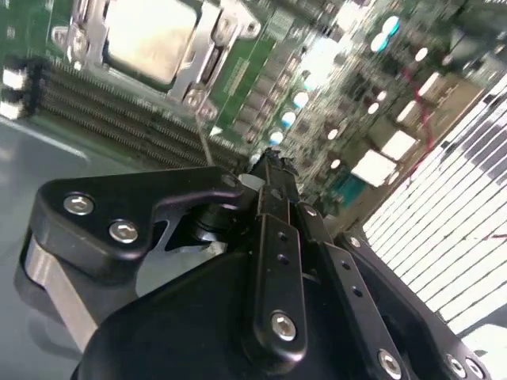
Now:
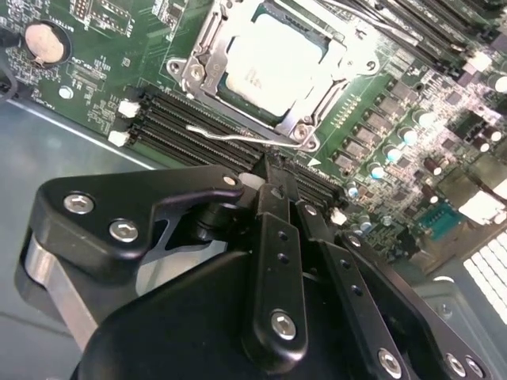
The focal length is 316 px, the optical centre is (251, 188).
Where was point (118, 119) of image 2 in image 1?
[5, 92]
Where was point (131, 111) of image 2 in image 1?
[16, 82]
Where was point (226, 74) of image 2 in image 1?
[107, 41]
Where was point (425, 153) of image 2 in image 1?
[322, 118]
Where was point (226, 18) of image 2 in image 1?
out of view
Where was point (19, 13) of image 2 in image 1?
out of view
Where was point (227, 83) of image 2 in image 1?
[111, 51]
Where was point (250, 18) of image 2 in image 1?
out of view
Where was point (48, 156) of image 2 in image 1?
out of view
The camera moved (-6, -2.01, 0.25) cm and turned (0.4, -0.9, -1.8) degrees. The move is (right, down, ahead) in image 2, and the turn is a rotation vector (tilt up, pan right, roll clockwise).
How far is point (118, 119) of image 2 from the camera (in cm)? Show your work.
Match in image 1: (5, 92)
Lens distortion: small
Corrected for the turn = (5, 92) rotated by (-0.4, 0.9, 1.8) degrees = (16, 88)
Shift in x = 16 - 118 = -102 px
Pixels from centre = 16 - 251 = -235 px
Depth = (focal length * move right - pixels from centre * move ahead) / shift = (316 * (-6) - (-235) * 0.25) / (-102) = (-1896 - (-58.75)) / (-102) = -1837.25 / (-102) = 18.0 cm
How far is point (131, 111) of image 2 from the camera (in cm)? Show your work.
Match in image 1: (16, 82)
Lens distortion: small
Corrected for the turn = (16, 82) rotated by (-0.4, 0.9, 1.8) degrees = (28, 78)
Shift in x = 28 - 131 = -103 px
Pixels from centre = 28 - 251 = -223 px
Depth = (focal length * move right - pixels from centre * move ahead) / shift = (316 * (-6) - (-223) * 0.25) / (-103) = (-1896 - (-55.75)) / (-103) = -1840.25 / (-103) = 17.9 cm
